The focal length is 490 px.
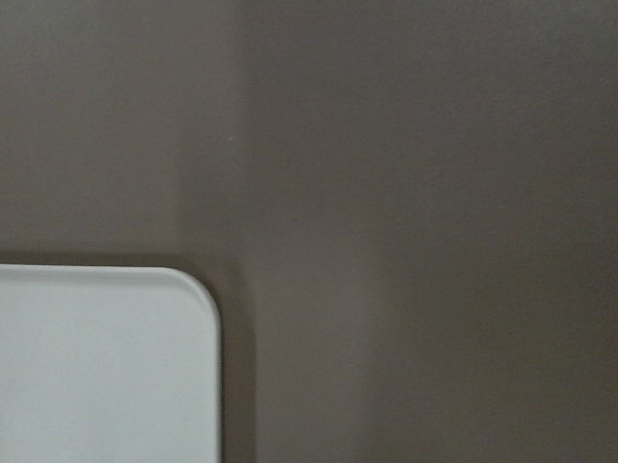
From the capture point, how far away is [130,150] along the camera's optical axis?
0.943 ft

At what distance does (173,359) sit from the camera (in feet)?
0.917

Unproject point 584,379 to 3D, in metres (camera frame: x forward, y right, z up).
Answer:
(0.218, 0.122, -0.066)

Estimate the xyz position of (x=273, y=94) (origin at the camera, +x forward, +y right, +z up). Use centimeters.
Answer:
(25.9, -1.9, 7.2)

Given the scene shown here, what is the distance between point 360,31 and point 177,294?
0.558 ft

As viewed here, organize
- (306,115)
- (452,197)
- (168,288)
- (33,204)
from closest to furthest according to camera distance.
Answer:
(452,197)
(306,115)
(168,288)
(33,204)

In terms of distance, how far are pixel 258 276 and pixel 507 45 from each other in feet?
0.538

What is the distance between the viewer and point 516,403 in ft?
0.746

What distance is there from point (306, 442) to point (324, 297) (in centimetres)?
7.8

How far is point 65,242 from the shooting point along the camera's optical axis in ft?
0.998

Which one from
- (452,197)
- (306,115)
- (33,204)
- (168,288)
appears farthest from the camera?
(33,204)

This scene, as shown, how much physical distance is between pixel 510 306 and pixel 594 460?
0.076 metres

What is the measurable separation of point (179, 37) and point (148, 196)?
0.091m

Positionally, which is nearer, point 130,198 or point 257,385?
point 257,385

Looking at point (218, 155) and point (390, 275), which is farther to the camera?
point (218, 155)

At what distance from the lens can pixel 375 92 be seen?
0.795 ft

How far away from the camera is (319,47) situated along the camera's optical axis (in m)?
0.250

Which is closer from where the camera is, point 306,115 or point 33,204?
point 306,115

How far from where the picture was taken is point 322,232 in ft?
0.831

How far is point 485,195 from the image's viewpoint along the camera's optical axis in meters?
0.229

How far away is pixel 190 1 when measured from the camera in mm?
272

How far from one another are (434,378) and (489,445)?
0.039m

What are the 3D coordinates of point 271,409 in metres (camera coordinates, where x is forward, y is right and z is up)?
(0.265, -0.020, -0.096)
